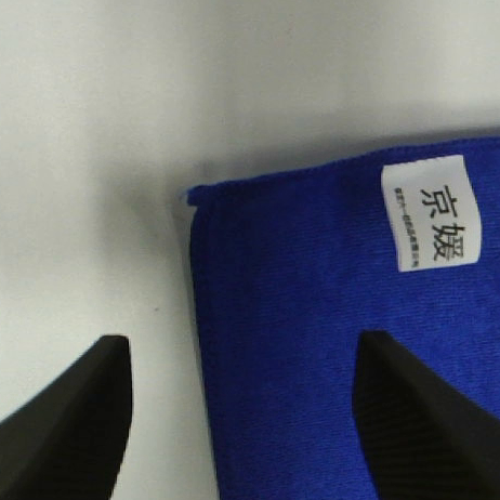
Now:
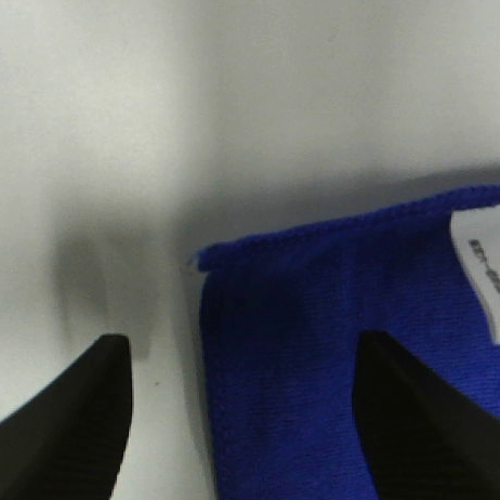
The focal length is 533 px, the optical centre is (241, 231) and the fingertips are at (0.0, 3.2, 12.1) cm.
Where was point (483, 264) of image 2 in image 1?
[401, 209]
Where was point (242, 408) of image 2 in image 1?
[224, 326]
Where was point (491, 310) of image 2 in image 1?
[401, 247]
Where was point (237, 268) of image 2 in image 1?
[218, 206]
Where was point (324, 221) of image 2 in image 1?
[283, 171]
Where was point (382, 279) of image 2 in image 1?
[333, 221]
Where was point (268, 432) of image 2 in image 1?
[245, 346]
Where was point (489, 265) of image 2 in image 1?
[406, 210]
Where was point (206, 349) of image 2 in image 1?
[194, 276]
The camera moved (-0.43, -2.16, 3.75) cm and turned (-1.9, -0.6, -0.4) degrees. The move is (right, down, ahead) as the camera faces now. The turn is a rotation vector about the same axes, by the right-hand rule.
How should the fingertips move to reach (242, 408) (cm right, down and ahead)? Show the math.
Same point in image 1: (224, 326)
Lens distortion: small
With the camera's turn undone = (224, 326) rotated by (1.9, 0.6, 0.4) degrees = (229, 308)
Disparity in y = 308 - 408 = -100 px
Pixels from centre = 308 - 231 = 77 px
Depth = (focal length × move down - pixels from centre × move ahead) / disparity = (533 × (-2.16) - 77 × 3.75) / (-100) = (-1151.28 - 288.75) / (-100) = -1440.03 / (-100) = 14.4 cm
Right of the camera = (x - centre x) × depth / focal length = (242 - 241) × 14.4 / 533 = 0.0 cm
Down from the camera = (y - centre y) × depth / focal length = (408 - 231) × 14.4 / 533 = 4.8 cm
From the fingertips = (right, down, depth) - fingertips = (0.0, 4.8, 14.4) - (0.0, 3.2, 12.1) = (0.0, 1.6, 2.3) cm
Between the fingers? no
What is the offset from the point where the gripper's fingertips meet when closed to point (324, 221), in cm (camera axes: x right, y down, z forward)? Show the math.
Same point in image 1: (283, 171)
Lens distortion: small
With the camera's turn undone = (283, 171) rotated by (1.9, 0.6, 0.4) degrees = (289, 153)
Disparity in y = 153 - 221 = -68 px
Pixels from centre = 153 - 231 = -78 px
Depth = (focal length × move down - pixels from centre × move ahead) / disparity = (533 × (-2.16) - (-78) × 3.75) / (-68) = (-1151.28 - (-292.5)) / (-68) = -858.78 / (-68) = 12.6 cm
Right of the camera = (x - centre x) × depth / focal length = (324 - 241) × 12.6 / 533 = 2.0 cm
Down from the camera = (y - centre y) × depth / focal length = (221 - 231) × 12.6 / 533 = -0.2 cm
From the fingertips = (right, down, depth) - fingertips = (2.0, -0.2, 12.6) - (0.0, 3.2, 12.1) = (2.0, -3.4, 0.5) cm
Between the fingers? no
